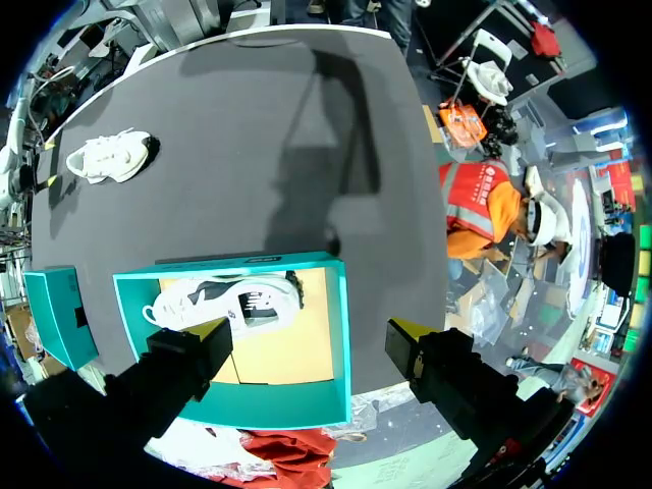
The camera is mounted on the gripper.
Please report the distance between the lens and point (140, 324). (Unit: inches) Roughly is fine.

11 inches.

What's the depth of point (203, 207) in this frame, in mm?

380 millimeters.

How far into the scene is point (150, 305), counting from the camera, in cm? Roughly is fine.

33 centimeters.

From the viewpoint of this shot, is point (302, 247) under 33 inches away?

Yes.

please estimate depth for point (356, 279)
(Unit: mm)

412 millimeters.

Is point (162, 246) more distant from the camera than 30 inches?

No.

